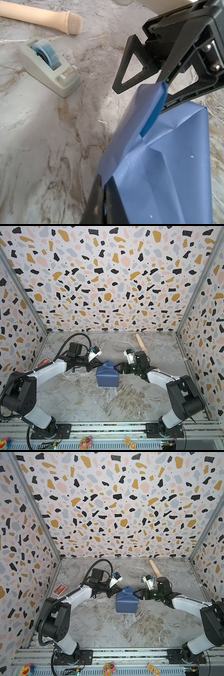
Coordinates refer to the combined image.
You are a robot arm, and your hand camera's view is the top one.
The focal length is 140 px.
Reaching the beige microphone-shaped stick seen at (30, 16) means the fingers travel 7 in left, 4 in up and 13 in forward.
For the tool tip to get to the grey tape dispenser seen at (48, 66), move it 4 in left, 1 in up and 8 in forward.
